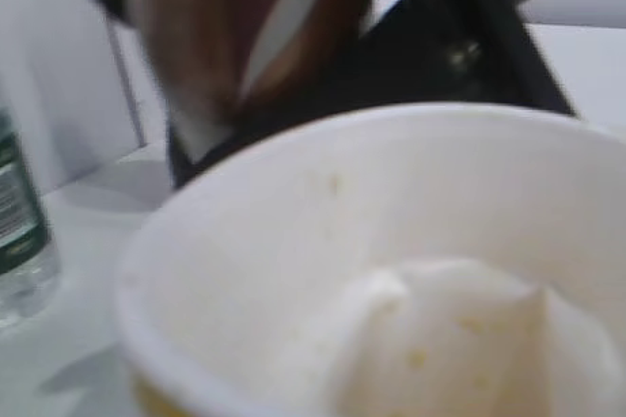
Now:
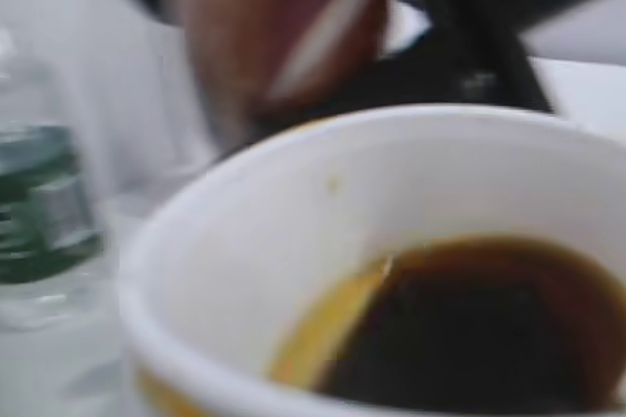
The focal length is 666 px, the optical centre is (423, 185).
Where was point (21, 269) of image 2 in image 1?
out of view
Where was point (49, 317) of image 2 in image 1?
out of view
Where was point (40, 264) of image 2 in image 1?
out of view
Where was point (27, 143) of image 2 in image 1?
out of view
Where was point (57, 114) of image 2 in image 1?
out of view
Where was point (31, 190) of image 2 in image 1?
out of view
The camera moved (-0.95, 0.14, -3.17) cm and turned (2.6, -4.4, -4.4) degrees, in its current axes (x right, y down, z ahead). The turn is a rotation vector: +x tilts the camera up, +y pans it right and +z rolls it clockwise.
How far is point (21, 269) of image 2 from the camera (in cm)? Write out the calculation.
Match in image 1: out of view, so can't triangulate
Depth ≈ 30.3 cm
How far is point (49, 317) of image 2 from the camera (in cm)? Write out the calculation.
Match in image 1: out of view, so can't triangulate
Depth ≈ 30.9 cm
